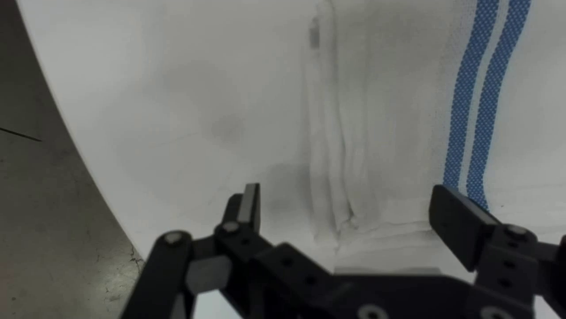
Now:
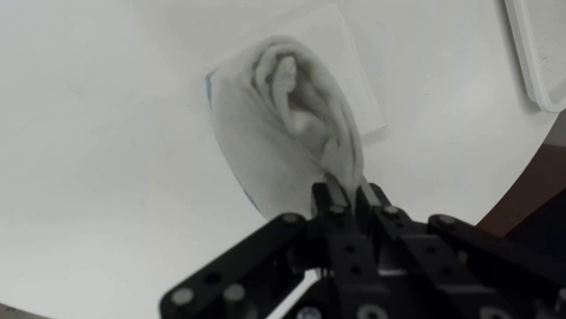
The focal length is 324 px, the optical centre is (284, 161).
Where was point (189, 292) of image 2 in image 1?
on the gripper
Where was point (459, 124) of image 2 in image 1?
out of view
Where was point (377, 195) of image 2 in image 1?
on the gripper
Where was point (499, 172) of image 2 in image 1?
out of view
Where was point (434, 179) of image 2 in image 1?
out of view
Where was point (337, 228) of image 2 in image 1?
on the gripper
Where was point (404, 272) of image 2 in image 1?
on the gripper
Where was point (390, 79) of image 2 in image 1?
out of view
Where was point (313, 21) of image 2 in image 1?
out of view
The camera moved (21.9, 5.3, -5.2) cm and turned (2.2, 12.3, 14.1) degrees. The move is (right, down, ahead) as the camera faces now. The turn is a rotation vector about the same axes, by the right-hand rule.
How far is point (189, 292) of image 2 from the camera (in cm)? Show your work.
In image 1: it moves with the camera, so can't triangulate
Depth by eye ≈ 8.6 cm
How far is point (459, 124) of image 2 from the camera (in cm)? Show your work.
In image 1: out of view, so can't triangulate
Depth by eye ≈ 40.5 cm
